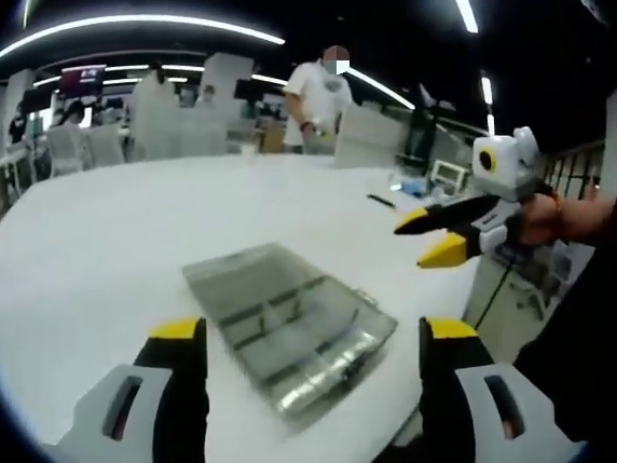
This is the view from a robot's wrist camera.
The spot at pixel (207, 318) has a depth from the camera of 252 mm.
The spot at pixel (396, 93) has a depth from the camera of 3976 mm.
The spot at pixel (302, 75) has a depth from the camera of 1266 mm.
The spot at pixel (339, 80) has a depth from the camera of 1341 mm.
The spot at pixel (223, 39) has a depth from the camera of 3187 mm.
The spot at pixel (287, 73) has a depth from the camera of 3928 mm.
